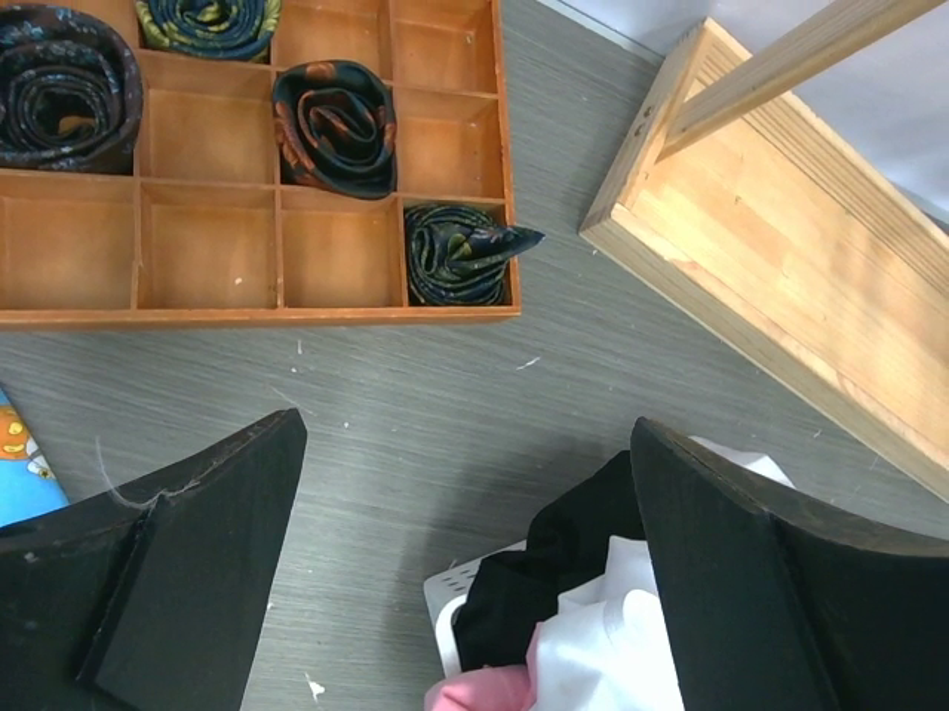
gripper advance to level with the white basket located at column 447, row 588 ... 2.1 inches.
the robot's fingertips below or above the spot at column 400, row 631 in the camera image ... Above.
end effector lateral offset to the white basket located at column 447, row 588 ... 0.7 inches left.
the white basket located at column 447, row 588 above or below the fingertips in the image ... Below.
